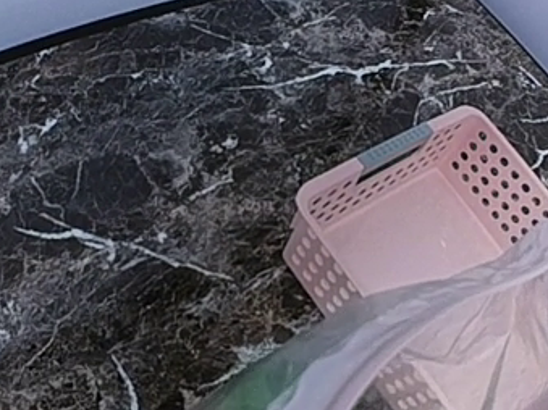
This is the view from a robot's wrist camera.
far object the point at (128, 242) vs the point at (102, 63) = point at (102, 63)
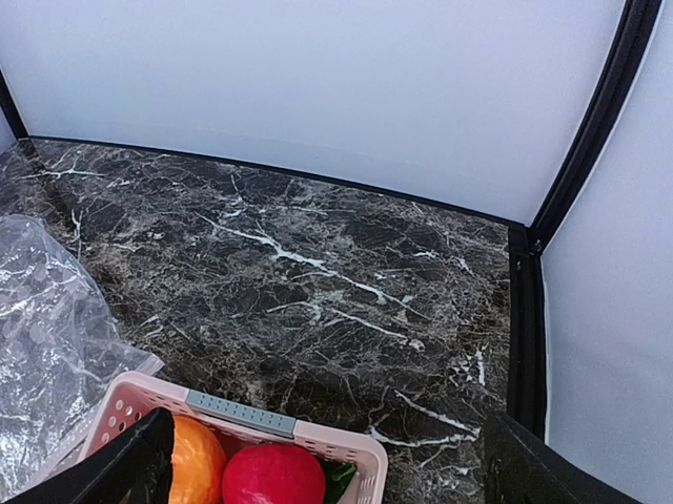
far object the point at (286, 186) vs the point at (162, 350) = point at (286, 186)
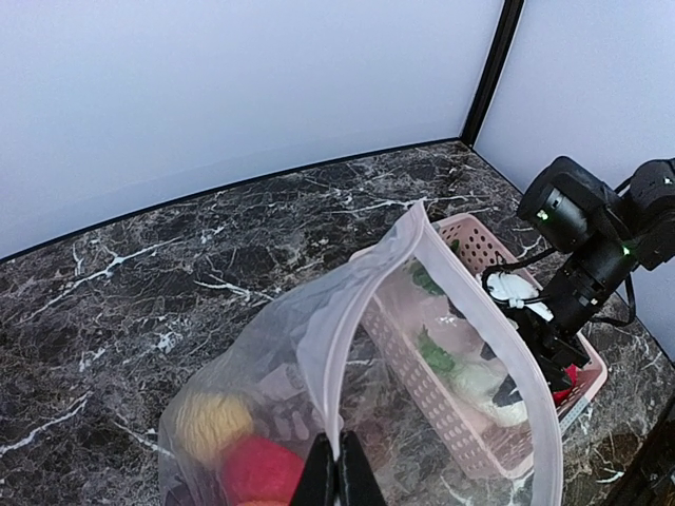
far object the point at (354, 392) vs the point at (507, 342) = point at (354, 392)
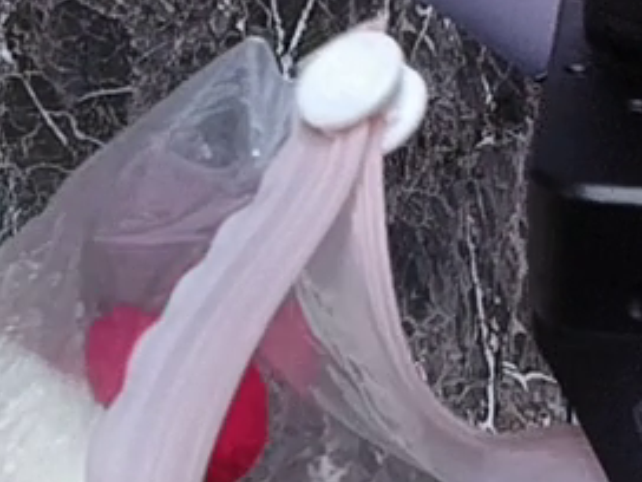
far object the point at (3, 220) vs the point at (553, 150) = point at (3, 220)
